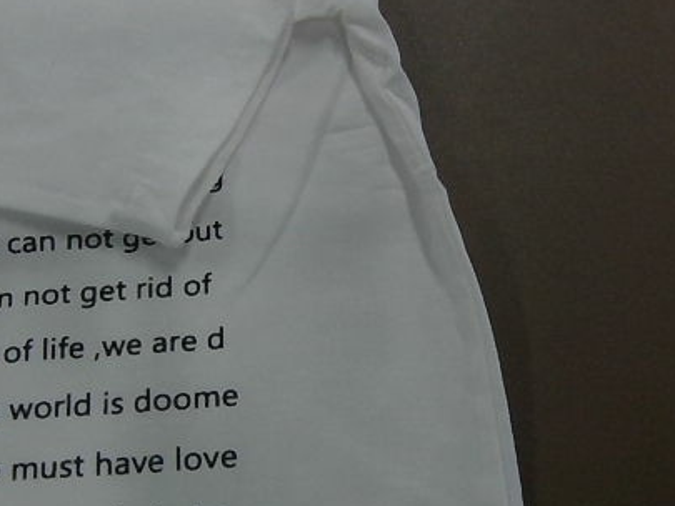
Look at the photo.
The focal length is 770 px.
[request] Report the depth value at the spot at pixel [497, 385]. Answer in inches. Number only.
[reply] 11.4
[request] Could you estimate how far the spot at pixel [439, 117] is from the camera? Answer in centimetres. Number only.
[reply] 33.2
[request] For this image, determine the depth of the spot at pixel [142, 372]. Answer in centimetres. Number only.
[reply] 29.2
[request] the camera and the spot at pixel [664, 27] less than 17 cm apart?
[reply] No
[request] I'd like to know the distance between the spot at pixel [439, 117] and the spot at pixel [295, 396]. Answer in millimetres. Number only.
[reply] 134
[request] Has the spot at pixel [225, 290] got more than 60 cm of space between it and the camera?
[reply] No
